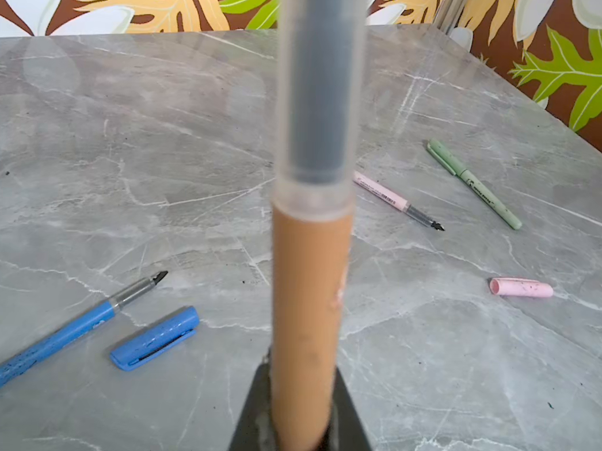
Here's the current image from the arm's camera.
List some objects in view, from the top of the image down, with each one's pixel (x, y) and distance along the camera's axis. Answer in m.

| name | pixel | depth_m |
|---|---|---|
| green pen | [437, 149] | 0.480 |
| pink pen cap | [500, 286] | 0.351 |
| blue pen cap | [142, 348] | 0.252 |

